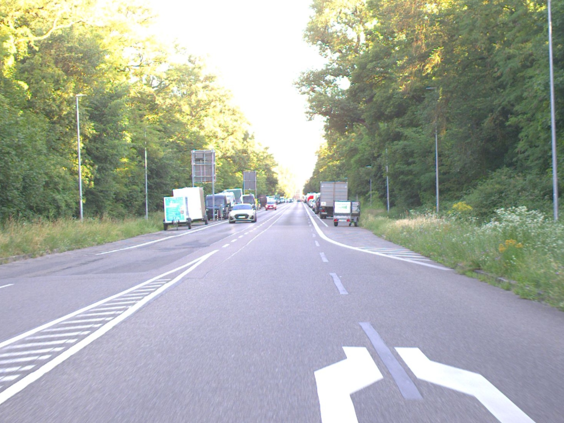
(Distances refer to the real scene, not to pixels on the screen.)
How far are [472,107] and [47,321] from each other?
197 feet

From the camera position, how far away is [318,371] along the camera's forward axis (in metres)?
12.3

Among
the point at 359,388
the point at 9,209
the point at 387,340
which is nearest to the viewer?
the point at 359,388

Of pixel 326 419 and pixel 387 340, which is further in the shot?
pixel 387 340

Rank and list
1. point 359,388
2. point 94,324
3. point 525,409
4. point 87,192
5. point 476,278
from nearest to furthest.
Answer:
point 525,409 < point 359,388 < point 94,324 < point 476,278 < point 87,192

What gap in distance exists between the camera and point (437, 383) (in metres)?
11.7

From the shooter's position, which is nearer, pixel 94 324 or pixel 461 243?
pixel 94 324

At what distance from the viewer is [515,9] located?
68490mm

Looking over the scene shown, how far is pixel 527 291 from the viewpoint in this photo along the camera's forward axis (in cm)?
2329

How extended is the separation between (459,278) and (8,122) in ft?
106

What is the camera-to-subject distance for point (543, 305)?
21.0m

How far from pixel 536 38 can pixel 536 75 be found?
1803mm

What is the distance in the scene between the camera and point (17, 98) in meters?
66.5

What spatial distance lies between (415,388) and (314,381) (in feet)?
2.96

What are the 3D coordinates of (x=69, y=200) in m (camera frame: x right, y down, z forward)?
(-11.65, -0.58, 72.84)

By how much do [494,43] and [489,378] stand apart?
192 ft

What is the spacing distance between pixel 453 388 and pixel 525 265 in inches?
555

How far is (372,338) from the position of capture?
1541 centimetres

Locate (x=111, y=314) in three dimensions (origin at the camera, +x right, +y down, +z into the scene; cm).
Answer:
(-242, 146, 1883)

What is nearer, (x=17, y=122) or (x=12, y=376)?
(x=12, y=376)

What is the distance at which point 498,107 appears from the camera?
75.6m

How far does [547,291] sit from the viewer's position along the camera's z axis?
22.3m

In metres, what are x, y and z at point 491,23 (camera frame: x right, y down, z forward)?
(11.09, -9.93, 70.12)
